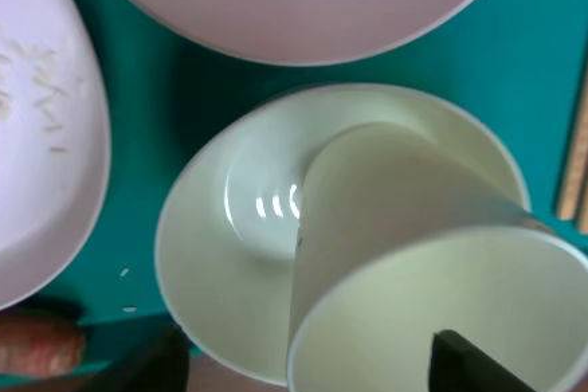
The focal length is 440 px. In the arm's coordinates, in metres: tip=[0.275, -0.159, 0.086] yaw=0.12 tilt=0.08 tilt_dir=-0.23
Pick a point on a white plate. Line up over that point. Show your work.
White plate: at (6, 238)
Spot straight below the gripper: (303, 333)
Offset right in the picture ≈ -0.116 m
Offset up in the picture ≈ -0.025 m (measured parallel to the ground, though from here the point appears above the landing spot)
Picture right, in the arm's axes = (cos(yaw), sin(yaw)) = (cos(0.12), sin(0.12)) = (0.993, 0.120)
Picture up, in the arm's axes = (-sin(yaw), cos(yaw)) = (-0.120, 0.993)
Move = offset right * picture right + offset up * picture up = -0.116 * (0.993, 0.120) + (-0.025) * (-0.120, 0.993) = (-0.112, -0.039) m
Goal = tip + move = (0.275, -0.159) + (-0.112, -0.039) = (0.163, -0.198) m
Length of the move = sqrt((-0.112)^2 + (-0.039)^2) = 0.119 m
Already lined up (within 0.02 m)? 0.119 >= 0.02, so no
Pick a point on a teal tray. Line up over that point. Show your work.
Teal tray: at (501, 59)
Spot straight below the gripper: (303, 333)
Offset right in the picture ≈ 0.078 m
Offset up in the picture ≈ 0.044 m
Picture right, in the arm's axes = (cos(yaw), sin(yaw)) = (cos(0.12), sin(0.12)) = (0.993, 0.120)
Picture up, in the arm's axes = (-sin(yaw), cos(yaw)) = (-0.120, 0.993)
Move = offset right * picture right + offset up * picture up = 0.078 * (0.993, 0.120) + 0.044 * (-0.120, 0.993) = (0.072, 0.053) m
Goal = tip + move = (0.275, -0.159) + (0.072, 0.053) = (0.347, -0.106) m
Length of the move = sqrt(0.072^2 + 0.053^2) = 0.089 m
Already lined up (within 0.02 m)? 0.089 >= 0.02, so no
